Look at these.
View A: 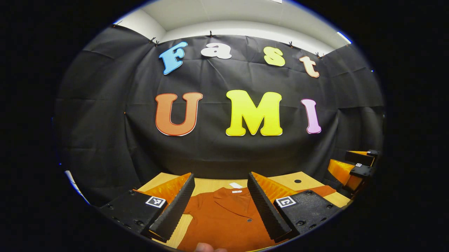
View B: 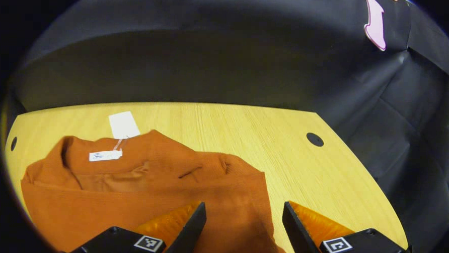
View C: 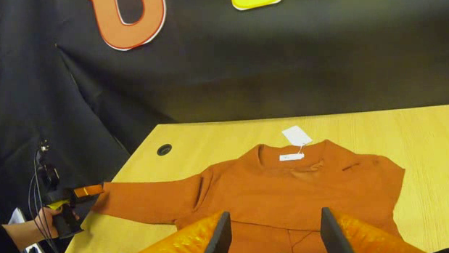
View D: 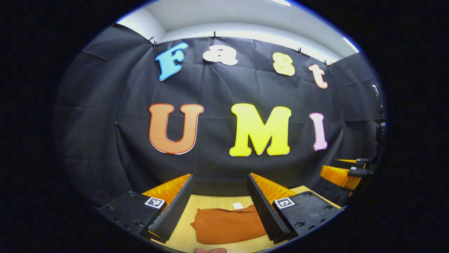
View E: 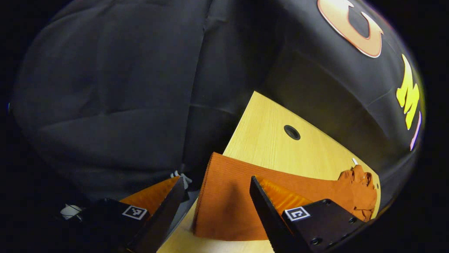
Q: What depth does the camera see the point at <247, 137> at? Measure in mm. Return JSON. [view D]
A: {"value_mm": 554}
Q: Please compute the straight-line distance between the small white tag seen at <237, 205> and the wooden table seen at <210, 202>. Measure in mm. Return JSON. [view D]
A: {"value_mm": 162}
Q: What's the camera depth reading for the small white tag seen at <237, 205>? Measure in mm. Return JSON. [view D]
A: {"value_mm": 498}
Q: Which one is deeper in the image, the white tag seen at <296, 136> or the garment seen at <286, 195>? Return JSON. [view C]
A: {"value": "white tag"}
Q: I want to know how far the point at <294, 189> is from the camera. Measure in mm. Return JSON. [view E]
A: {"value_mm": 175}
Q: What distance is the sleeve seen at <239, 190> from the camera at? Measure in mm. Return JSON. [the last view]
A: {"value_mm": 155}
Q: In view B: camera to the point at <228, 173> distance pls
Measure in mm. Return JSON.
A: {"value_mm": 222}
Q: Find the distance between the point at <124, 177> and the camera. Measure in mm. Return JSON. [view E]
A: {"value_mm": 406}
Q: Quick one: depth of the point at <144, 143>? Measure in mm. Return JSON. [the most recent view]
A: {"value_mm": 395}
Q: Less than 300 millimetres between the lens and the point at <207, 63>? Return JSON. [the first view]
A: {"value": false}
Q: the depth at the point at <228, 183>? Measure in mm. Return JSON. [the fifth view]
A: {"value_mm": 159}
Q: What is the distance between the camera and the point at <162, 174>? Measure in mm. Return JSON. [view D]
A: {"value_mm": 551}
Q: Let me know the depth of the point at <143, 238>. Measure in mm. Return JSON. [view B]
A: {"value_mm": 63}
